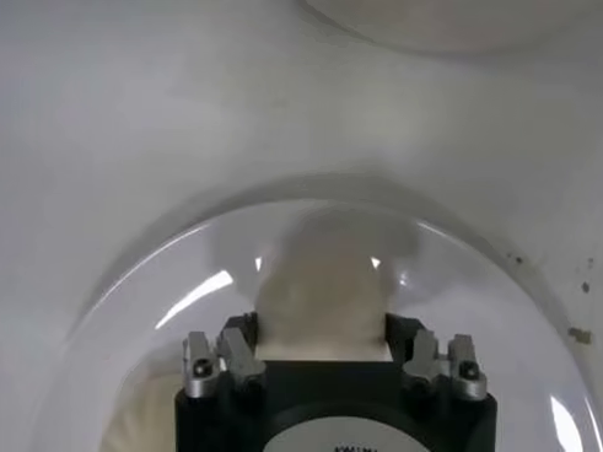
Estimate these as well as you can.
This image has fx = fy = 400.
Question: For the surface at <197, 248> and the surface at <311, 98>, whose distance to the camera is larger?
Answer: surface at <311, 98>

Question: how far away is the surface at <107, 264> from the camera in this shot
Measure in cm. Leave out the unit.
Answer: 25.4

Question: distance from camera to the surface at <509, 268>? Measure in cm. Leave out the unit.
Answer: 25.2

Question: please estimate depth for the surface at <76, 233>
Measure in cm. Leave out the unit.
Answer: 25.6

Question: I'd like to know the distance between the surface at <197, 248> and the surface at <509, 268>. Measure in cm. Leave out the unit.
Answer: 19.2

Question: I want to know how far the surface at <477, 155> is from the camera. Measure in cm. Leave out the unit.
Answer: 25.9

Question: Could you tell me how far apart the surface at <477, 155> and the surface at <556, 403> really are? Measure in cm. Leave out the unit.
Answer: 15.4

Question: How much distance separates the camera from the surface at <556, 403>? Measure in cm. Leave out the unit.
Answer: 22.7

